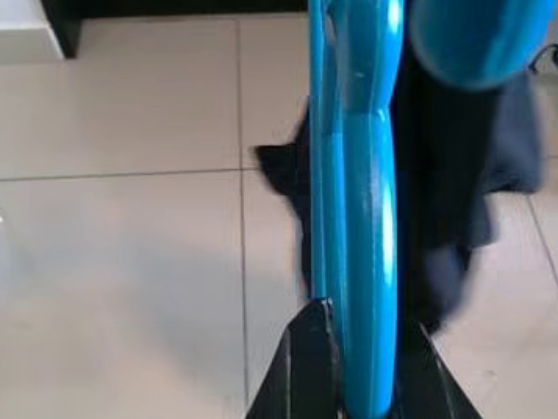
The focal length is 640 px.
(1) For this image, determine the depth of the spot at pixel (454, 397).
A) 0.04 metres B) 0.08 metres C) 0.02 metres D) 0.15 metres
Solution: B
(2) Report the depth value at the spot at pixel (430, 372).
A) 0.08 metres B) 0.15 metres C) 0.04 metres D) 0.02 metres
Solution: A
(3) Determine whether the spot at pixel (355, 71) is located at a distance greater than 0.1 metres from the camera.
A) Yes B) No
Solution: B
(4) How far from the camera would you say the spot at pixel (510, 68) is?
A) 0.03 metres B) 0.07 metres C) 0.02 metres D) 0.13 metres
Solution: B
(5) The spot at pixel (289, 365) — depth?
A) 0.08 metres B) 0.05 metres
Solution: A
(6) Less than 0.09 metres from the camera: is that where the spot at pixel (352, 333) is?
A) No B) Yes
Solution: B
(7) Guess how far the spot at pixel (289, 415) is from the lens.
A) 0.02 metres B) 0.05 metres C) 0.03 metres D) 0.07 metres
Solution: D
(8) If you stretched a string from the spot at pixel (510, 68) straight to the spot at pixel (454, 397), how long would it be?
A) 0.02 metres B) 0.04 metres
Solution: B
